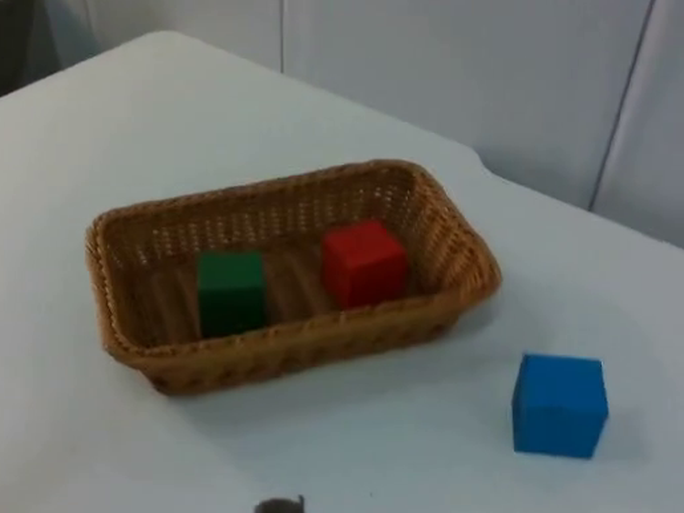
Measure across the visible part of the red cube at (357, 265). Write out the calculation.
Real size ≈ 7.1 cm
Edge pixels: (322, 274), (405, 254)
Size in pixels = √((405 − 322)² + (274 − 254)²) = 85 px
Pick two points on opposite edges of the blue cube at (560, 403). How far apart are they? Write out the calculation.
Real size ≈ 6.4 cm
Edge pixels: (556, 454), (564, 357)
Size in pixels = √((564 − 556)² + (454 − 357)²) = 97 px
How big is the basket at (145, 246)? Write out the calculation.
Real size ≈ 29.0 cm
Edge pixels: (97, 311), (481, 239)
Size in pixels = √((481 − 97)² + (311 − 239)²) = 391 px
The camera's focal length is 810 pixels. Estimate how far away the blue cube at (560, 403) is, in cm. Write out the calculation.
Distance = focal length × real size / size in pixels = 810 × 6.4 / 97 = 53.4 cm
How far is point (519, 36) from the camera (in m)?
0.727
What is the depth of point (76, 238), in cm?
75.0
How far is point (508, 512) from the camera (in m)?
0.515
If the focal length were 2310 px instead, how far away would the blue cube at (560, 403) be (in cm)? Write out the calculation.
Distance = focal length × real size / size in pixels = 2310 × 6.4 / 97 = 152.4 cm
